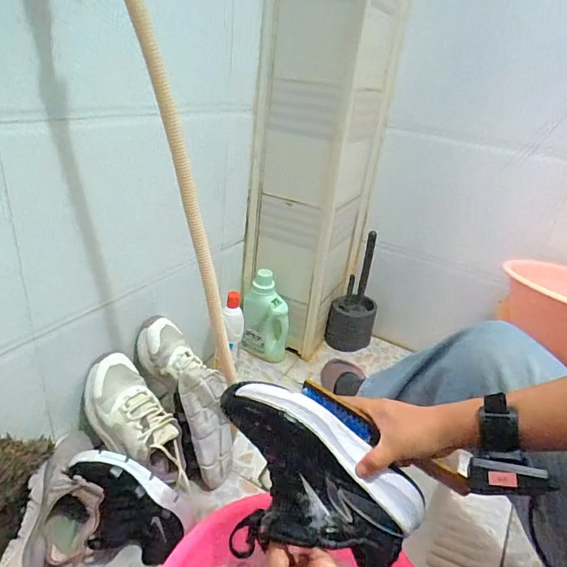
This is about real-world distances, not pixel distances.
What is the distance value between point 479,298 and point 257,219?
67.2cm

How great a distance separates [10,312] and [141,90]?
1.171 ft

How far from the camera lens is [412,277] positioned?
4.034 ft

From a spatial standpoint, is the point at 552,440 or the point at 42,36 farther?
the point at 42,36

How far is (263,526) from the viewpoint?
16.72 inches

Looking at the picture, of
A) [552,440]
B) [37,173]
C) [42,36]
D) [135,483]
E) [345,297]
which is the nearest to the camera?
[552,440]

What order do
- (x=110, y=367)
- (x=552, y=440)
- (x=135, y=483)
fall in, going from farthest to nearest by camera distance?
(x=110, y=367) > (x=135, y=483) > (x=552, y=440)

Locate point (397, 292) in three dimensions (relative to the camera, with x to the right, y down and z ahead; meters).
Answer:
(0.337, 0.026, 1.263)

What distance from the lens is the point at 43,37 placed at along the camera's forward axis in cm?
50.6

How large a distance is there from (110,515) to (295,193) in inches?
35.13

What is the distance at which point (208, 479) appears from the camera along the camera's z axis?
0.768 m

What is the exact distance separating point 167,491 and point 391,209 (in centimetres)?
85.1

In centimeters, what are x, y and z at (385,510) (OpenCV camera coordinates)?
(10.9, 24.2, 45.5)

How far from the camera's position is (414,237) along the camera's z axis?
1144 mm

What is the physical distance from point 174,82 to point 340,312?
692 millimetres

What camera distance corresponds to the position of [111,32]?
0.512 m

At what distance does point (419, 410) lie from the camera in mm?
471

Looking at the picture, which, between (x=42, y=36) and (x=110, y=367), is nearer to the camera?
(x=42, y=36)

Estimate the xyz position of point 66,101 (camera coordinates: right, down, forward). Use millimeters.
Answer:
(-292, -245, 574)

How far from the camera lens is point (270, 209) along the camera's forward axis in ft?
3.354

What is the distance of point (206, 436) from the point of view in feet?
2.453

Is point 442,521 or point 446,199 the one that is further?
point 446,199

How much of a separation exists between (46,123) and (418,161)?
81.4 centimetres
